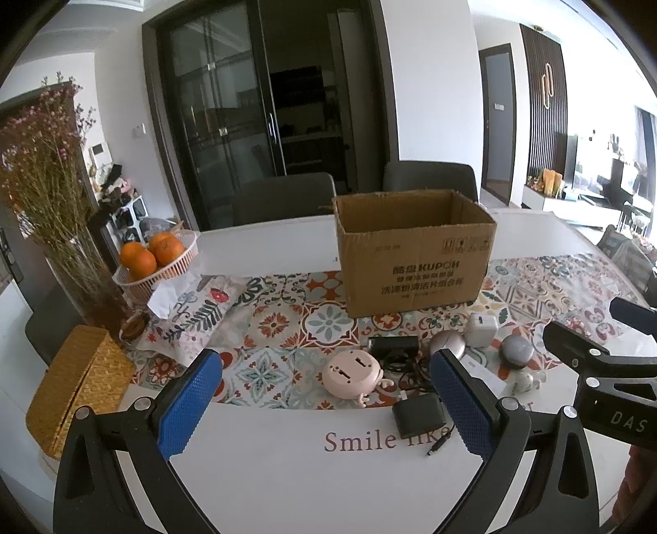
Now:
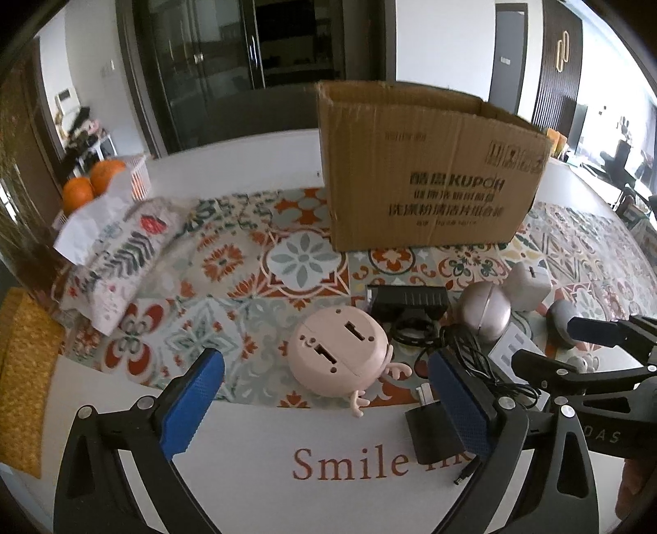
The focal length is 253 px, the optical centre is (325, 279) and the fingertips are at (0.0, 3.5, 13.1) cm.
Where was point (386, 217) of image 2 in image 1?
[380, 295]
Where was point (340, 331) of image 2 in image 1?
[352, 362]
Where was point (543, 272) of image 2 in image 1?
[490, 318]
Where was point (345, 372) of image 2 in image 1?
[355, 383]
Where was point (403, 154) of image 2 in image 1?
[386, 257]
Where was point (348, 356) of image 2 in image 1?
[357, 375]
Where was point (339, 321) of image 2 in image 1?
[352, 357]
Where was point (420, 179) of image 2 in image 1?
[399, 270]
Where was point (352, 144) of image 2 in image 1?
[356, 256]
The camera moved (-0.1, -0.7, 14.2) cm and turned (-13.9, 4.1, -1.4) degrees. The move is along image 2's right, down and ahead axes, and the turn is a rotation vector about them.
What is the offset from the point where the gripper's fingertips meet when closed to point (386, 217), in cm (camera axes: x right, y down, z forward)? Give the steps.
Match in image 1: (380, 295)
Lens distortion: small
Corrected for the turn = (380, 295) rotated by (13.9, -4.1, 1.4) degrees = (362, 234)
Shift in x = 362 - 386 = -24 px
Pixels from centre = 362 - 325 = 37 px
Depth = (focal length * move right - pixels from centre * move ahead) / shift = (253 * (-0.1) - 37 * 14.2) / (-24) = (-25.3 - 525.4) / (-24) = -550.7 / (-24) = 22.9 cm
Right of the camera ~ 5.7 cm
Down from the camera ~ -5.9 cm
From the fingertips = (right, down, depth) - fingertips = (5.7, -5.9, 22.9) - (0.0, 3.5, 13.1) = (5.7, -9.4, 9.8) cm
Between the fingers? no
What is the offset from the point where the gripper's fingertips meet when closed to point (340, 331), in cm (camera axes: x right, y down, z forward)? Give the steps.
Match in image 1: (352, 362)
Lens distortion: too large to triangulate
Depth by eye ~ 17.0 cm
Right of the camera = (x - centre x) * depth / focal length = (340 - 325) * 17.0 / 253 = 1.0 cm
Down from the camera = (y - centre y) * depth / focal length = (331 - 279) * 17.0 / 253 = 3.5 cm
From the fingertips = (right, down, depth) - fingertips = (1.0, 3.5, 17.0) - (0.0, 3.5, 13.1) = (1.0, 0.0, 3.9) cm
Between the fingers? no
